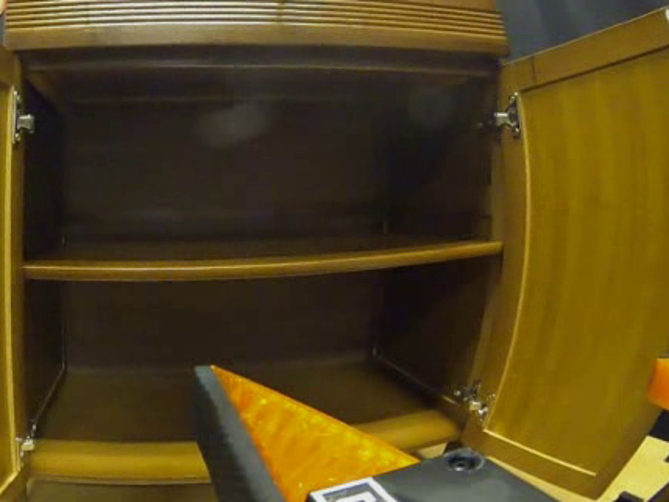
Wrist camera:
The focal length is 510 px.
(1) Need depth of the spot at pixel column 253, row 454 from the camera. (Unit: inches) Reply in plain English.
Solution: The spot at pixel column 253, row 454 is at a depth of 4.6 inches.
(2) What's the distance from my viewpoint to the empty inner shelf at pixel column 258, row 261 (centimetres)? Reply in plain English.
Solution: The depth of the empty inner shelf at pixel column 258, row 261 is 51.4 centimetres.
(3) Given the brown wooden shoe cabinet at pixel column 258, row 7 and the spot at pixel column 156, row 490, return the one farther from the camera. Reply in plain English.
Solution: In this photo, of the brown wooden shoe cabinet at pixel column 258, row 7 and the spot at pixel column 156, row 490, the more distant one is the spot at pixel column 156, row 490.
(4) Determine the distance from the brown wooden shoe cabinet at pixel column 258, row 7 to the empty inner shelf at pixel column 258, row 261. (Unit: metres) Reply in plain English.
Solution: Measured in 3D, the distance from the brown wooden shoe cabinet at pixel column 258, row 7 to the empty inner shelf at pixel column 258, row 261 is 0.294 metres.
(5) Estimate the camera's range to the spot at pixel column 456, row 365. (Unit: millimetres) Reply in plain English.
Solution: Looking through the camera, the spot at pixel column 456, row 365 is about 716 millimetres away.
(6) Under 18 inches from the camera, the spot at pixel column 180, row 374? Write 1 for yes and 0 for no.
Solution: 0
